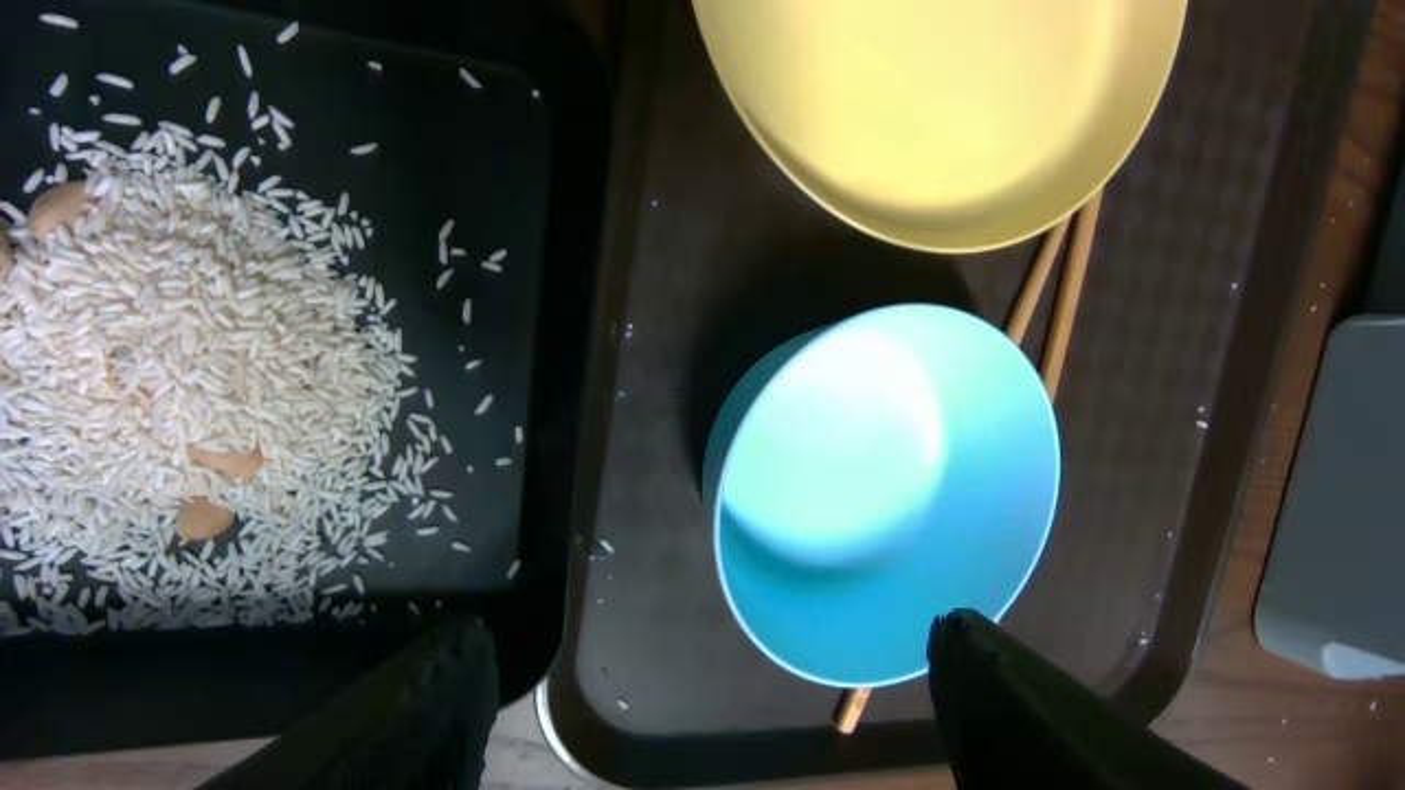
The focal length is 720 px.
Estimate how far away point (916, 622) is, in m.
0.250
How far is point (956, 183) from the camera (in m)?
0.251
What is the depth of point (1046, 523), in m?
0.237
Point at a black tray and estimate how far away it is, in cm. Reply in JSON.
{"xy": [490, 161], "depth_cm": 20.3}
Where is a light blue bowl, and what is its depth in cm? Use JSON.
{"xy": [881, 464], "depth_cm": 26.2}
